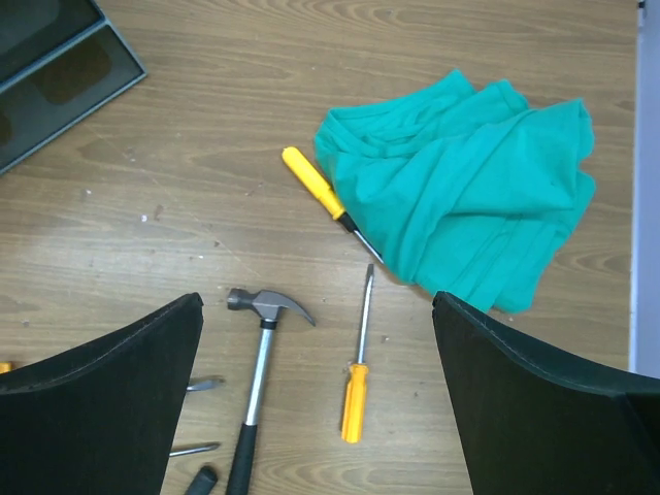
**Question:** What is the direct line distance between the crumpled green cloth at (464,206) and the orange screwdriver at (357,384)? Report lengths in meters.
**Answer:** 0.179 m

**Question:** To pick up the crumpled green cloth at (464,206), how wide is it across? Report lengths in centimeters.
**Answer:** 26.3 cm

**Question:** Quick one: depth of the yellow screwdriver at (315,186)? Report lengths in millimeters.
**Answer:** 372 mm

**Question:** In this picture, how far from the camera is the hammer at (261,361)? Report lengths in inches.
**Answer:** 14.1 in

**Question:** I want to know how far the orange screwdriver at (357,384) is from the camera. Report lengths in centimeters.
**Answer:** 35.9 cm

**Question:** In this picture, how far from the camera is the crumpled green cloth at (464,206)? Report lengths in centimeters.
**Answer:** 32.4 cm

